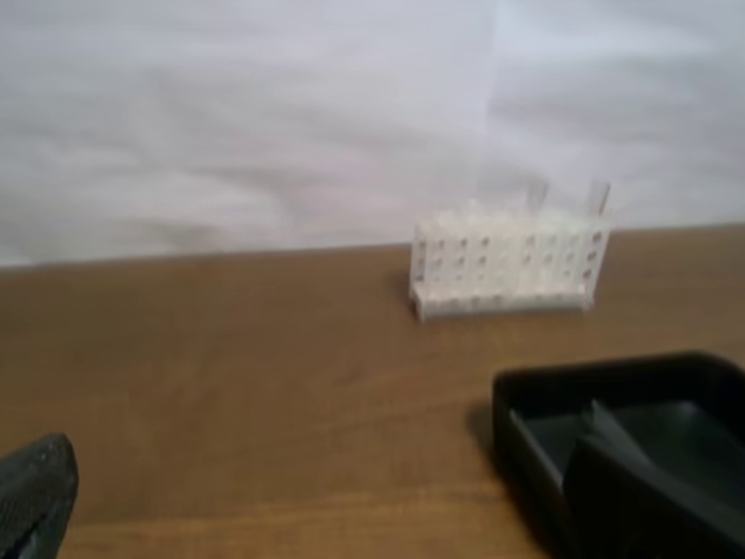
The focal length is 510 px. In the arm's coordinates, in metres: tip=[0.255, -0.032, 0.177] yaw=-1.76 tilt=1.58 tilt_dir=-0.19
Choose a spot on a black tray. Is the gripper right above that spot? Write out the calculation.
Black tray: at (711, 444)
Spot straight below the gripper: below the image
Gap right in the image ≈ 0.256 m
Gap up in the image ≈ 0.205 m
Image right, in the arm's axes = (cos(yaw), sin(yaw)) = (cos(-1.76), sin(-1.76)) = (-0.188, -0.982)
Image up, in the arm's axes = (-sin(yaw), cos(yaw)) = (0.982, -0.188)
Move = gap right × image right + gap up × image up = 0.256 × (-0.188, -0.982) + 0.205 × (0.982, -0.188) = (0.153, -0.290) m
Goal = tip + move = (0.255, -0.032) + (0.153, -0.290) = (0.408, -0.322) m
Length of the move = √(0.153² + (-0.290)²) = 0.328 m
Lined up (within 0.02 m)? 0.328 ≥ 0.02, so no
